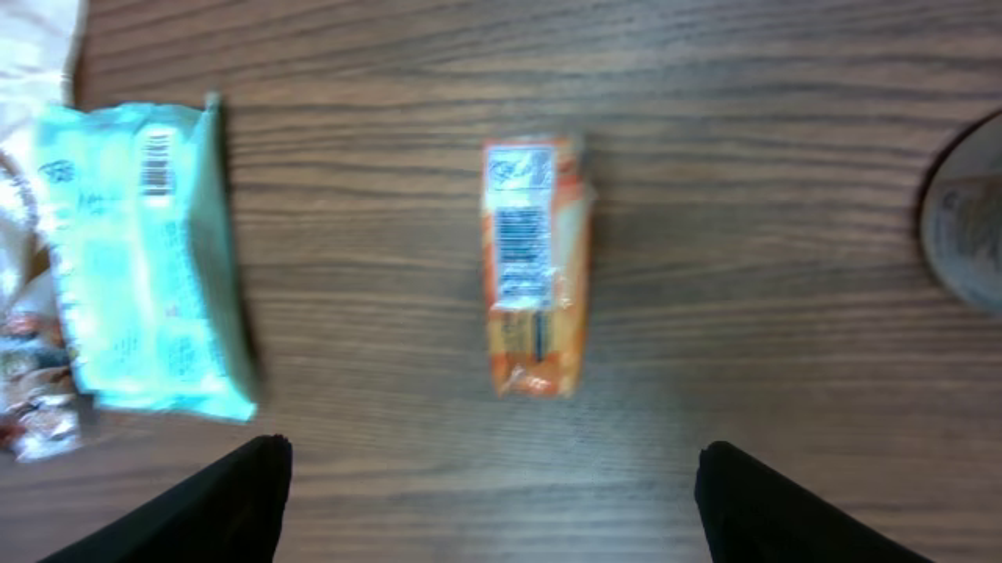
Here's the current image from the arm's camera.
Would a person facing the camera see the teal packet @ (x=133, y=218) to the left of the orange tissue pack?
No.
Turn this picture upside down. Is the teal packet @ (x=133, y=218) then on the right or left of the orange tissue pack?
Right.
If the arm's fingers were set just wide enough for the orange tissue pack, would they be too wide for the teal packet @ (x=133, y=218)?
No.
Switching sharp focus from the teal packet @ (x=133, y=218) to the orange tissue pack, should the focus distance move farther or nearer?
Nearer.
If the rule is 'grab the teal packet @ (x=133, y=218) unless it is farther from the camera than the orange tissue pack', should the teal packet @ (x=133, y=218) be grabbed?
No.
